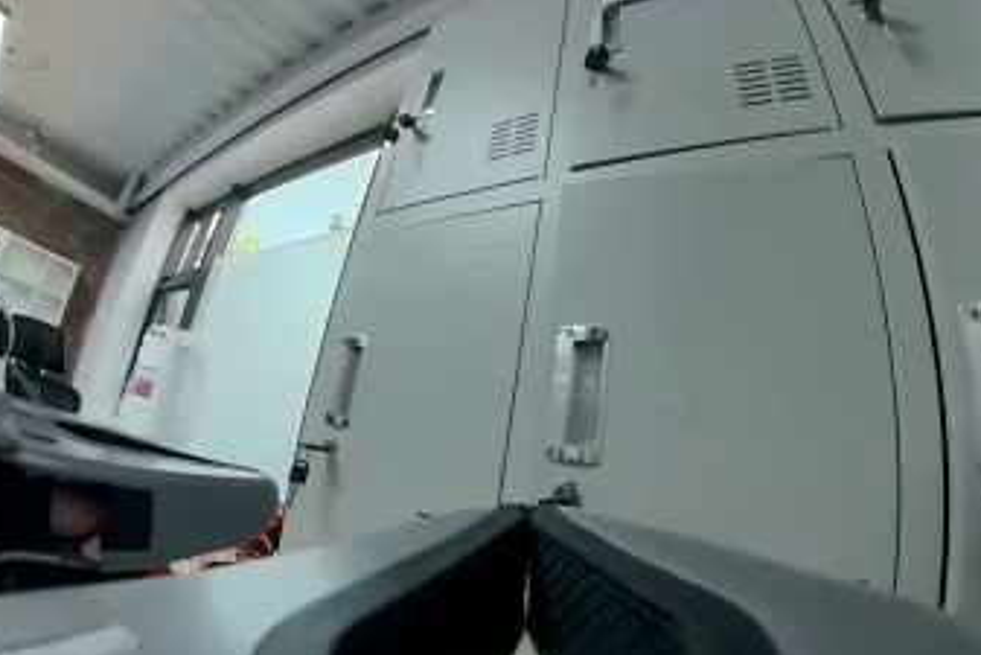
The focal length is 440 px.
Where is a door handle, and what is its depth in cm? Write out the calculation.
Location: (577, 397)
Edges: (575, 465), (583, 325)
Size in pixels = √((583 − 575)² + (465 − 325)²) = 140 px
Physical size ≈ 10.8 cm
Depth = focal length × physical size ÷ size in pixels = 440 × 10.8 ÷ 140 = 33.9 cm
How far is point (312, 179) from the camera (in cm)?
233.6
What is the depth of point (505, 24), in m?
0.613
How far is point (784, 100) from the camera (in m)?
0.349
